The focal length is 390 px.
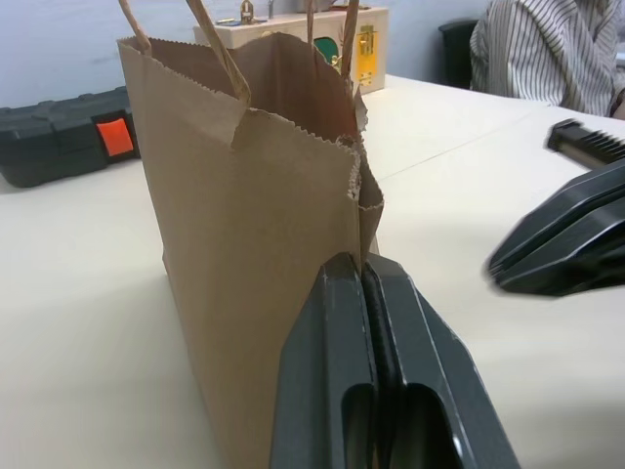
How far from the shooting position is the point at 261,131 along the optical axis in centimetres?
10.6

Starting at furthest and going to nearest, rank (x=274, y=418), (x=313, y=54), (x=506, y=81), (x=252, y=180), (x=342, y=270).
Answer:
1. (x=506, y=81)
2. (x=313, y=54)
3. (x=252, y=180)
4. (x=342, y=270)
5. (x=274, y=418)

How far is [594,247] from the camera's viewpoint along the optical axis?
0.104 m

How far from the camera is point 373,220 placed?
0.084 metres

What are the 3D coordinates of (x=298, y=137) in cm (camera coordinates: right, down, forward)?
(-0.3, -2.5, 9.8)

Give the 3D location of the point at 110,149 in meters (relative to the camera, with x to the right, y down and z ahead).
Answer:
(-0.247, -0.109, 0.482)

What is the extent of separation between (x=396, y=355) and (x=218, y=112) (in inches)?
3.57

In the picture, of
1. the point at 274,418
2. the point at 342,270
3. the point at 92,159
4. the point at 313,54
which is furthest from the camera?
the point at 92,159

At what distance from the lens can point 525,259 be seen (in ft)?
0.359

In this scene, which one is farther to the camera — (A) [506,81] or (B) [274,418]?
(A) [506,81]

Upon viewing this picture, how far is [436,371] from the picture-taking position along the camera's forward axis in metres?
0.059

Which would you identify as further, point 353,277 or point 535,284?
point 535,284

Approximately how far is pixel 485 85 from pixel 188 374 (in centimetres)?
103.2

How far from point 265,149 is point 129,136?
1.468 ft

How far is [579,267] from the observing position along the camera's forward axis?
106 millimetres

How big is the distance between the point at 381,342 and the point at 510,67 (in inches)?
40.26

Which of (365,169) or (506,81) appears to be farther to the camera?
(506,81)

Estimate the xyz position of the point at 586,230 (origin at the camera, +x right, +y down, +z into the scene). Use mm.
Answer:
(77, -2, 106)

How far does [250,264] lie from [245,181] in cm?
2.5

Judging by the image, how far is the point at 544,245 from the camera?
0.109 metres

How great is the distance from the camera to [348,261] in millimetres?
83

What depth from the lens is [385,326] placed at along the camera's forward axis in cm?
6.6

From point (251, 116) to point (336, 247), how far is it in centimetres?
4.7
